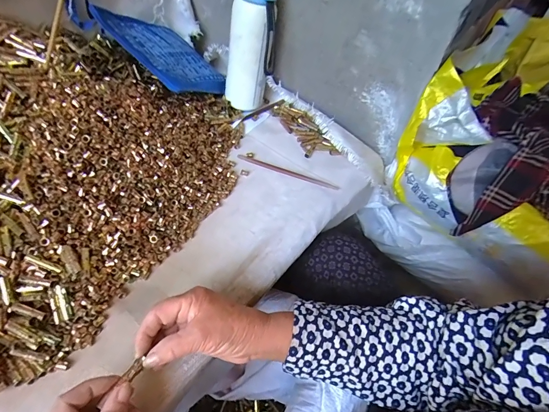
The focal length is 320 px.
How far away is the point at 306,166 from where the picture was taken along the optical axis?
54.7 centimetres

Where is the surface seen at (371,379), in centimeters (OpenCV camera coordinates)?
(9.7, 17.4, 32.2)

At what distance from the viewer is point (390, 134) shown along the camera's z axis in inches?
22.04

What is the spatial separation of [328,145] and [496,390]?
422 millimetres

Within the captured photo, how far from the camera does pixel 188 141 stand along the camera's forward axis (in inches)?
19.89

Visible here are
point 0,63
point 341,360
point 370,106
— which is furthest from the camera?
point 370,106

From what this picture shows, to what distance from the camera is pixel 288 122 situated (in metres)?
0.61

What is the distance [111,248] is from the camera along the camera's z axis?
40.7cm

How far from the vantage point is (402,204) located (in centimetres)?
61.0

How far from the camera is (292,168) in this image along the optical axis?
54.4 cm

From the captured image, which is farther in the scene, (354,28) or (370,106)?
(370,106)

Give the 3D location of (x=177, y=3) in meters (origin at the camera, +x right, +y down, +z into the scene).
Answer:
(-0.180, -0.378, 0.599)

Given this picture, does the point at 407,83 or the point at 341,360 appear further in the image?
the point at 407,83

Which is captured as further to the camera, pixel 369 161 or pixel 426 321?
pixel 369 161

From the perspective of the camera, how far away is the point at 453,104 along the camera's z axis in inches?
18.12

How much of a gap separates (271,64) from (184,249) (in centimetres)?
34.2

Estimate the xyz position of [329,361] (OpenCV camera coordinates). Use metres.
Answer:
(0.054, 0.153, 0.317)

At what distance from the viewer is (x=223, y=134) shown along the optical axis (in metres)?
0.57

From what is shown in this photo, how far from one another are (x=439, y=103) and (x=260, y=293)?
1.239 feet

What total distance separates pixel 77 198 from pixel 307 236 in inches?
11.93

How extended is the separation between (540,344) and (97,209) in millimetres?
462

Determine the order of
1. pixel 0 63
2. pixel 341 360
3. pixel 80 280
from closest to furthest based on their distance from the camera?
pixel 341 360, pixel 80 280, pixel 0 63

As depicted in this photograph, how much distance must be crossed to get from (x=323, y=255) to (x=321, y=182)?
4.84 inches
